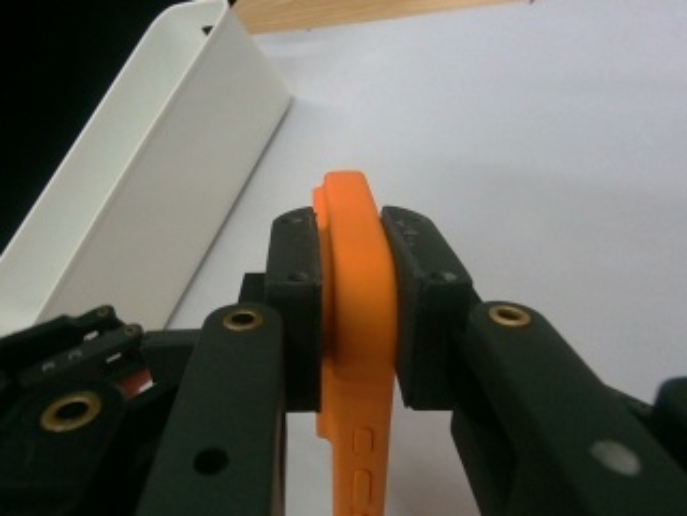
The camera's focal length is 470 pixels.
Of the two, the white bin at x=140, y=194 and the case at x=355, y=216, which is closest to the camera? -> The case.
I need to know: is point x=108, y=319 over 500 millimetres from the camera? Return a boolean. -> False
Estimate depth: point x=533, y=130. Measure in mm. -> Roughly 270 millimetres.
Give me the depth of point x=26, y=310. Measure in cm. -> Roughly 34.2 centimetres.
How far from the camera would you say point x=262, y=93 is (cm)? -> Roughly 35.9 centimetres.
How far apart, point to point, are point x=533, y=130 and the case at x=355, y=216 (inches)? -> Roughly 8.2 inches.
